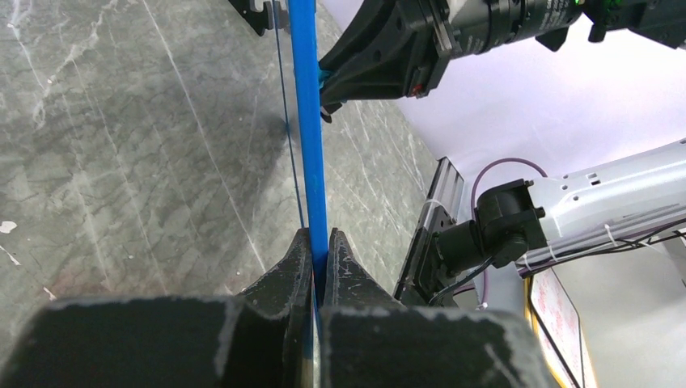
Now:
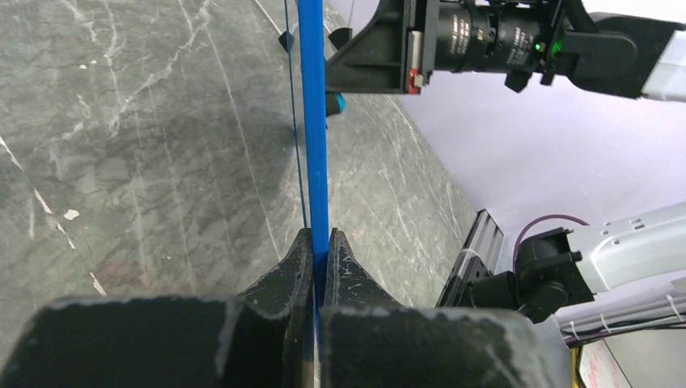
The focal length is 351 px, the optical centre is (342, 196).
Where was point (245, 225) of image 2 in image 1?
[209, 208]
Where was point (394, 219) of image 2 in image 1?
[360, 179]
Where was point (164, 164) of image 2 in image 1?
[108, 153]
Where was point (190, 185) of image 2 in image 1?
[142, 173]
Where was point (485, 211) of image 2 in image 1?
[446, 158]
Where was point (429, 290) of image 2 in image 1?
[398, 246]
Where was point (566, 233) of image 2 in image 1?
[527, 185]
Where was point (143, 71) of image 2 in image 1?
[62, 42]
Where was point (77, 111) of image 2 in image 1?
out of view
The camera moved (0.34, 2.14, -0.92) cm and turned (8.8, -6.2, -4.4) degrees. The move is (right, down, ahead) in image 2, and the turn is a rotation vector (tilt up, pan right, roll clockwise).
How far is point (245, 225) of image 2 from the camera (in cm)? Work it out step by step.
In image 1: (209, 208)
Lens distortion: small
Without the rotation = (209, 208) rotated by (-8.8, 6.2, 4.4) degrees = (247, 253)
Disparity in y = 253 - 225 = 28 px
Pixels from centre = 253 - 196 = 57 px
Depth = (focal length × move down - pixels from centre × move ahead) / disparity = (351 × 2.14 - 57 × (-0.92)) / 28 = (751.14 - (-52.44)) / 28 = 803.58 / 28 = 28.7 cm
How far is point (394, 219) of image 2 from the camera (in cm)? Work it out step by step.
In image 1: (360, 179)
Lens distortion: small
Without the rotation = (360, 179) rotated by (-8.8, 6.2, 4.4) degrees = (398, 236)
Disparity in y = 236 - 219 = 17 px
Pixels from centre = 236 - 196 = 40 px
Depth = (focal length × move down - pixels from centre × move ahead) / disparity = (351 × 2.14 - 40 × (-0.92)) / 17 = (751.14 - (-36.8)) / 17 = 787.94 / 17 = 46.3 cm
